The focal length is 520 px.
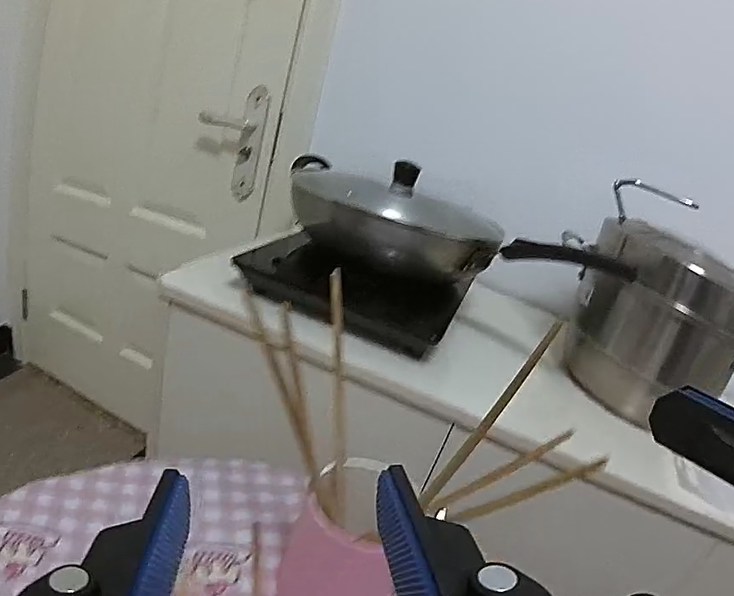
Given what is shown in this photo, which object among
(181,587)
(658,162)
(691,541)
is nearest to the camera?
(181,587)

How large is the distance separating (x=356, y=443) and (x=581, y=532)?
291 millimetres

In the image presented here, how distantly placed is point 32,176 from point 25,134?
0.136 m

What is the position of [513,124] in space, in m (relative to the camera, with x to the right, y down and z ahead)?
(0.275, -0.318, 0.903)

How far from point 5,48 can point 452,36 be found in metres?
1.248

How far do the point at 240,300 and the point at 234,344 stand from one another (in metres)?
0.059

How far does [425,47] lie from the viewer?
91.2cm

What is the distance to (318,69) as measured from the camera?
98.0 centimetres

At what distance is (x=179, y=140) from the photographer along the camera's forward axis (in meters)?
1.130

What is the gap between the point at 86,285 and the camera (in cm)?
135.3

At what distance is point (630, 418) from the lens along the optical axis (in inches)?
24.72

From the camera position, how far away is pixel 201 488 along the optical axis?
0.419 m

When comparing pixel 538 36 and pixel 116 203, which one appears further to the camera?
pixel 116 203

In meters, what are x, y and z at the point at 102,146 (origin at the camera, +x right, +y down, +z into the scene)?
(-0.671, -0.413, 1.207)

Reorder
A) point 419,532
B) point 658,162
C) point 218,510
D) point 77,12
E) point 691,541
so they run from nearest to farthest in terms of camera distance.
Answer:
1. point 419,532
2. point 218,510
3. point 691,541
4. point 658,162
5. point 77,12

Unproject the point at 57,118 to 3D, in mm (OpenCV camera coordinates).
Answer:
(-843, -532, 1232)

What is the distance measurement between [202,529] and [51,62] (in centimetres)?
140.6

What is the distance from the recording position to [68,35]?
45.04 inches

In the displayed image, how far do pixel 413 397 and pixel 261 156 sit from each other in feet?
2.324

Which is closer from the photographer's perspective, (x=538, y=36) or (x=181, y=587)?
(x=181, y=587)

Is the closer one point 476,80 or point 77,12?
point 476,80

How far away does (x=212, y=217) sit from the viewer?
1.158 metres

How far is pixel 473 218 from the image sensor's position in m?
0.809
